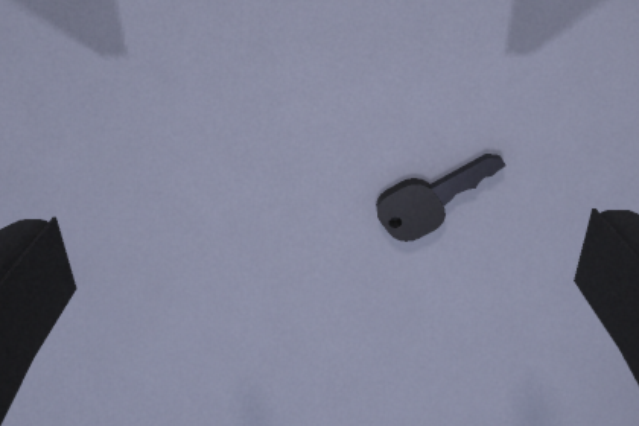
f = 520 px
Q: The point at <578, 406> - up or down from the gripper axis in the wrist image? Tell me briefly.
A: Down, toward the point at <578, 406>.
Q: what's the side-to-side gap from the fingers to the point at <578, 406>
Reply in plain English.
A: 9.7 cm to the right to line up with the point at <578, 406>.
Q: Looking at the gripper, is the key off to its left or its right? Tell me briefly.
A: Right, as far as I can tell.
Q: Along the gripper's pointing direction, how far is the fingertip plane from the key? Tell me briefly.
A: 5.4 cm ahead.
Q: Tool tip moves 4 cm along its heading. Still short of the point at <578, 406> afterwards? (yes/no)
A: yes
